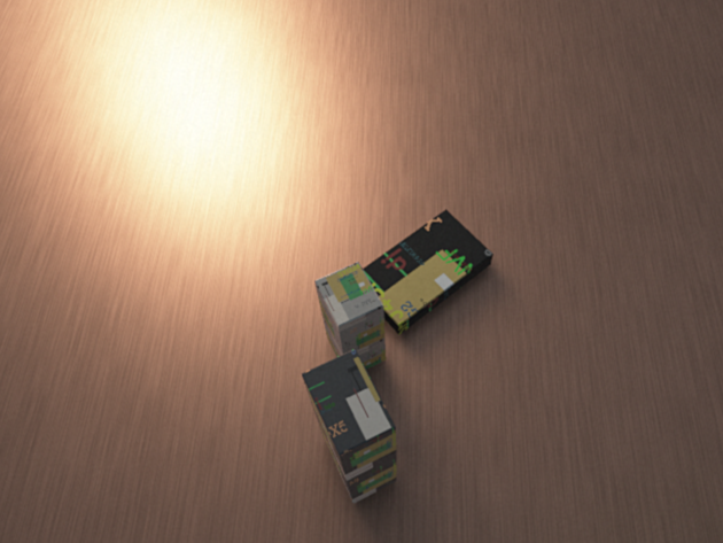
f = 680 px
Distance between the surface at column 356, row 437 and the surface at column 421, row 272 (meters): 0.21
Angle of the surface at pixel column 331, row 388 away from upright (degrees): 90
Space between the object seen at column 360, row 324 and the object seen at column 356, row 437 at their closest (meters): 0.03
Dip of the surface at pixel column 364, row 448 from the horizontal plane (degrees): 89
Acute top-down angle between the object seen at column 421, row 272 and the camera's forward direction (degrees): 56
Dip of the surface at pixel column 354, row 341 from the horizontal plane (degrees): 90
